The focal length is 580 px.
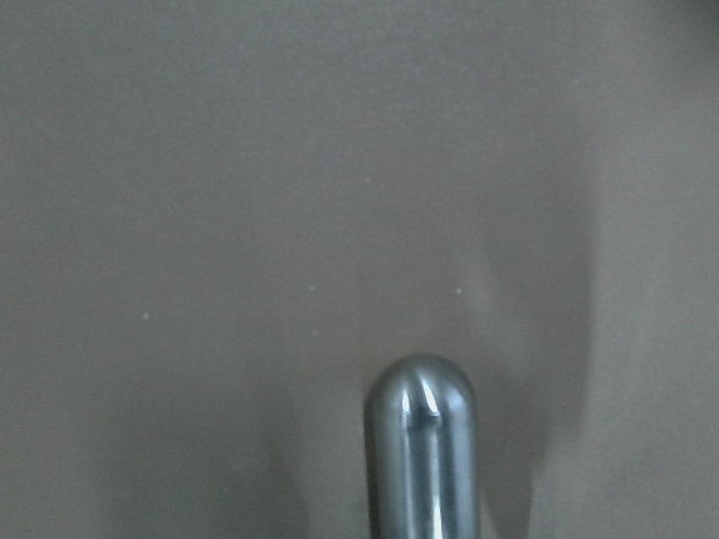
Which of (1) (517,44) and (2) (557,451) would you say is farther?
(2) (557,451)

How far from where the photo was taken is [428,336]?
146mm

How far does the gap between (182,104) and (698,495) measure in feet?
0.561

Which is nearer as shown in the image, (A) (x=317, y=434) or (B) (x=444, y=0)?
(B) (x=444, y=0)

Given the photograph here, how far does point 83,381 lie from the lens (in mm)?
144

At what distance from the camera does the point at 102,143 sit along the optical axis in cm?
13.2

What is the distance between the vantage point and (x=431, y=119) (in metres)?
0.134

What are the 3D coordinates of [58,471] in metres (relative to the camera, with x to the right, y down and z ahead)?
(-0.076, 0.051, 0.148)

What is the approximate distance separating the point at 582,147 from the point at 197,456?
0.122 m

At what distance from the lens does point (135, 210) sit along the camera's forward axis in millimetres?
135

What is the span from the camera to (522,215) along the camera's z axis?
0.460 ft

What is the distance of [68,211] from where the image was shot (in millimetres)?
134

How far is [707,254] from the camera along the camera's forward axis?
0.476 feet

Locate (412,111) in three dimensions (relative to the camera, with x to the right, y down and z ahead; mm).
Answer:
(12, -36, 133)

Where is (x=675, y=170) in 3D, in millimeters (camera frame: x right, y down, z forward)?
(77, -24, 140)

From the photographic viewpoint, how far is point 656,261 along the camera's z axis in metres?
0.145

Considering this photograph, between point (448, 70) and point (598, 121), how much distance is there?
3.8cm

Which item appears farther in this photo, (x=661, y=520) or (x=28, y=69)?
(x=661, y=520)

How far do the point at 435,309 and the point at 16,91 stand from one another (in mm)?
106

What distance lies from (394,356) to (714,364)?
0.086 m

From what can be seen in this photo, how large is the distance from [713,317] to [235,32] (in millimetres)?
137
